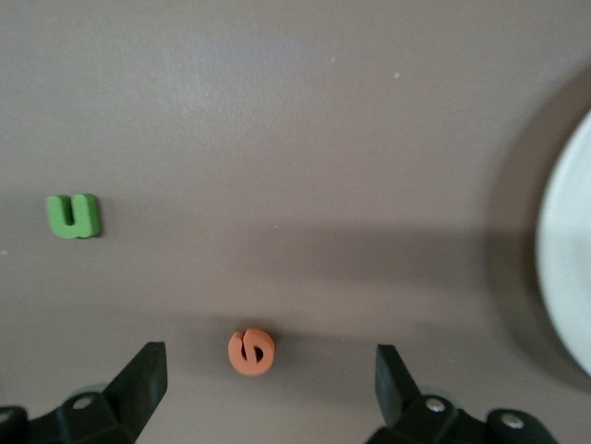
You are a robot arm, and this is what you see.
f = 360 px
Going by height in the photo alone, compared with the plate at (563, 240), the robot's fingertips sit lower.
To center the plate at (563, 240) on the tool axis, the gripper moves 15 cm to the right and 5 cm up.
